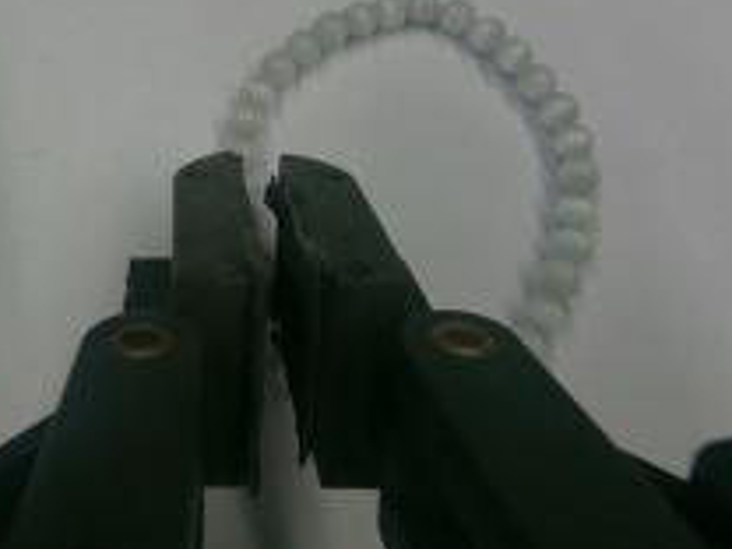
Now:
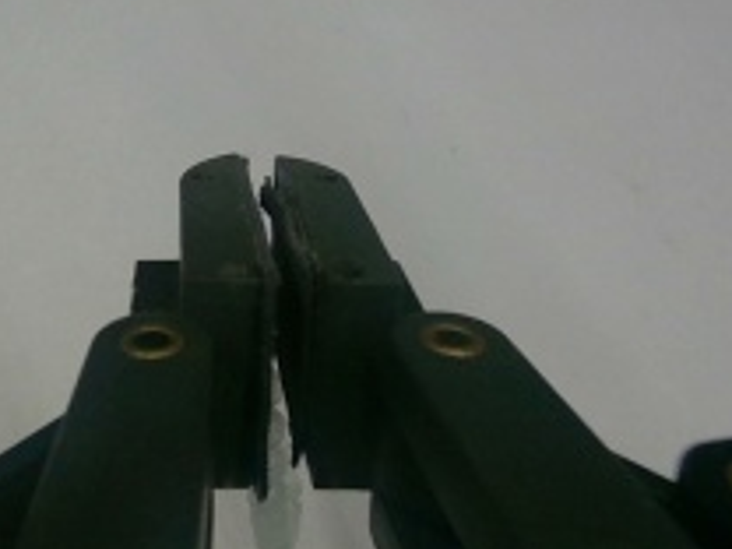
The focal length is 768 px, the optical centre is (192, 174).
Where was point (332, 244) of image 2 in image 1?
on the gripper
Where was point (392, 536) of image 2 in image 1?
on the gripper
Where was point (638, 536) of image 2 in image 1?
on the gripper
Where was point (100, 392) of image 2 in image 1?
on the gripper
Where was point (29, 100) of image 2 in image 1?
hidden
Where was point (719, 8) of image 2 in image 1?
out of view
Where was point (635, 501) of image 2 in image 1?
on the gripper
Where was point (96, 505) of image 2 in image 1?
on the gripper
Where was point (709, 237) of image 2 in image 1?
out of view
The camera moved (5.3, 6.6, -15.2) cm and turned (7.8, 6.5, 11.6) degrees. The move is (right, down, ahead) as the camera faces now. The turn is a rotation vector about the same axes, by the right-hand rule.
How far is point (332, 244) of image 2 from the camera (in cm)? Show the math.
Match in image 1: it moves with the camera, so can't triangulate
Depth by eye ≈ 8.3 cm
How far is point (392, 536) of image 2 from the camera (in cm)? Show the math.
Match in image 1: it moves with the camera, so can't triangulate
Depth by eye ≈ 7.2 cm
